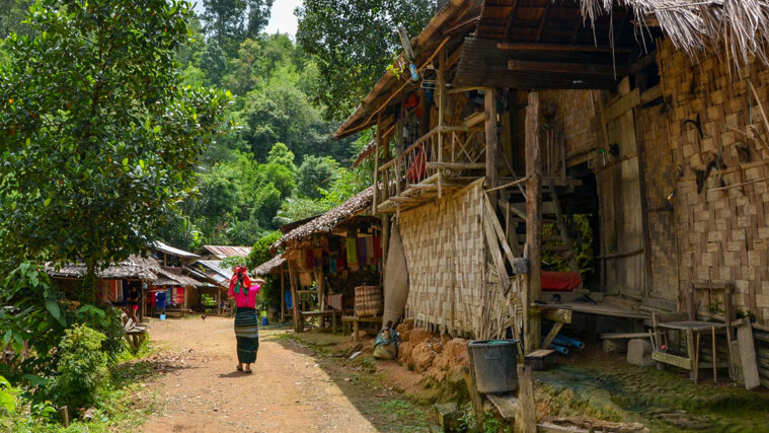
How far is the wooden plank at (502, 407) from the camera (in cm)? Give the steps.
Opposite edges: (487, 399), (517, 399)
Physical span ~ 32.1 cm
Apparent span = 517 - 487 = 30 px
Focal length ~ 640 px
Distance = focal length * physical span / apparent span = 640 * 32.1 / 30 = 684.8 cm
